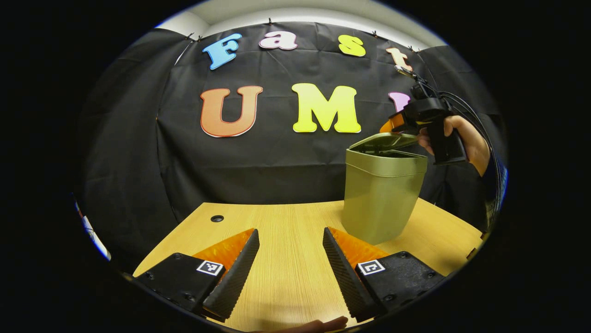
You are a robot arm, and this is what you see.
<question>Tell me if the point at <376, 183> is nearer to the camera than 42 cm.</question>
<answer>Yes</answer>
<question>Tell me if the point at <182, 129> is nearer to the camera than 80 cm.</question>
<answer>Yes</answer>
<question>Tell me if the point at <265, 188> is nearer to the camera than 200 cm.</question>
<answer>Yes</answer>
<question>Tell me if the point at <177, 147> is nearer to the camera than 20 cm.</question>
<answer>No</answer>
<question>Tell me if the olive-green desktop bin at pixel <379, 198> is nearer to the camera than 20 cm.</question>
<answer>No</answer>
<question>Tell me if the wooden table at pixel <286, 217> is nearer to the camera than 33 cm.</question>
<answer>No</answer>
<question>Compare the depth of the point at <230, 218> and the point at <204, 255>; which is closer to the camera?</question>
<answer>point at <204, 255></answer>
